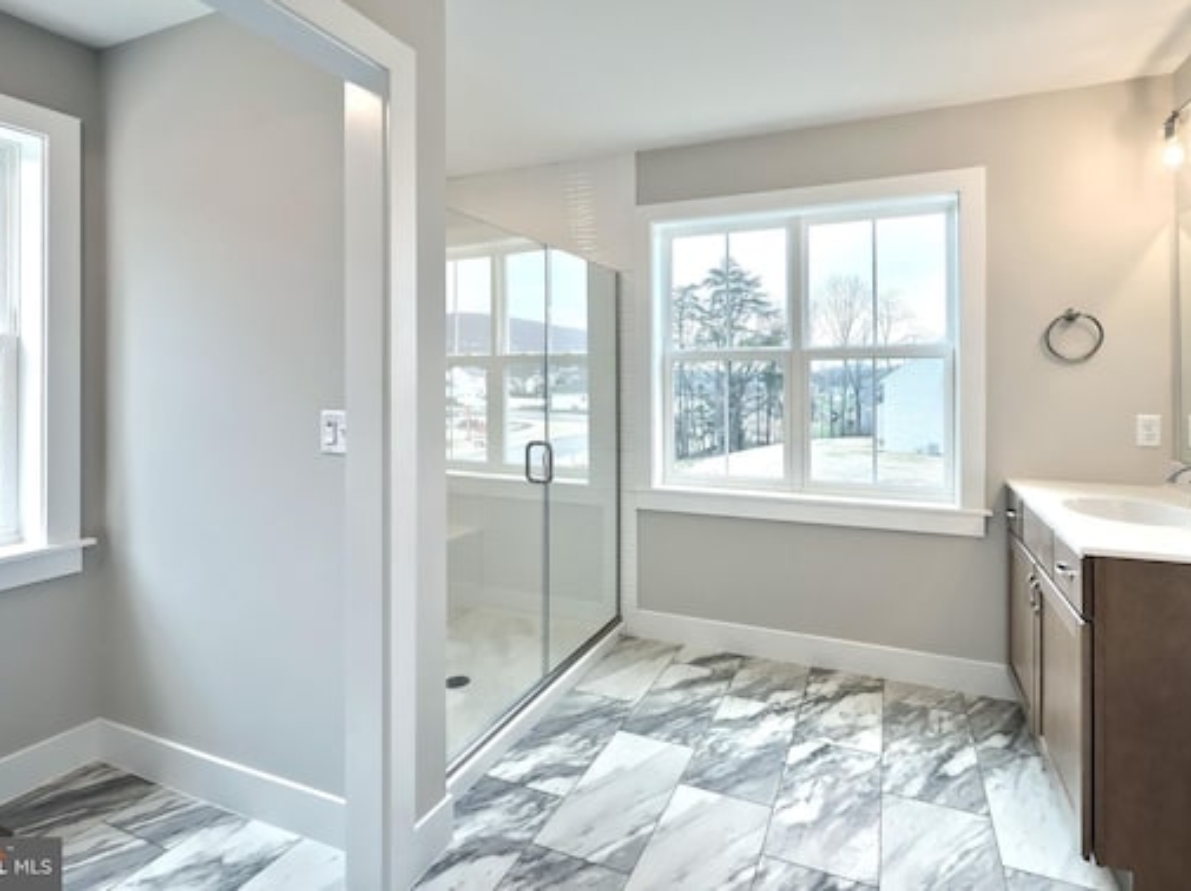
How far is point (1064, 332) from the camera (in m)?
2.51
